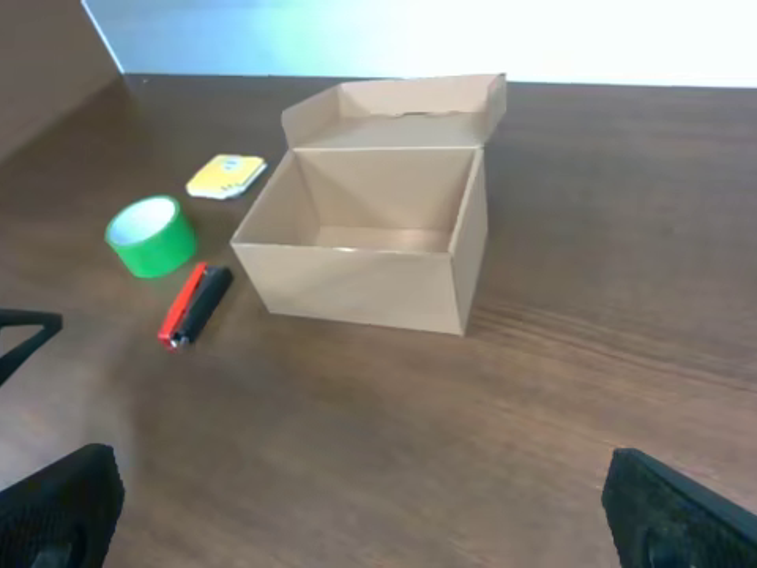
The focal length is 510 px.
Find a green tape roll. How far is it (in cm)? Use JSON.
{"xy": [156, 257], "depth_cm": 57.4}
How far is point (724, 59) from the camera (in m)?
0.582
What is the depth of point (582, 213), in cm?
50.7
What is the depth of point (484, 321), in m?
0.446
